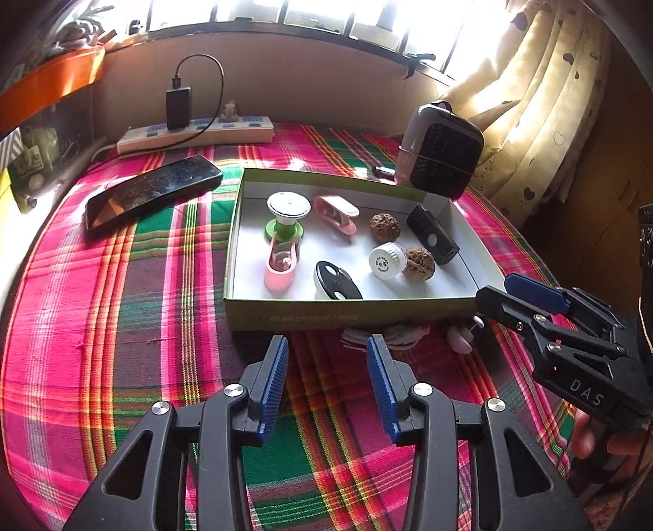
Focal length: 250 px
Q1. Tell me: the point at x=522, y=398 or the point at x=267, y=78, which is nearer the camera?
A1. The point at x=522, y=398.

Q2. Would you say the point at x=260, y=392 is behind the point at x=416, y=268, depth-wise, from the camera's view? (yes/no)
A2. No.

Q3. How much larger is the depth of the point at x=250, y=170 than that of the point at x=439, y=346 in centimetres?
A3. 3 cm.

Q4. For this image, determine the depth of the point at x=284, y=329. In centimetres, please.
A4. 15 cm.

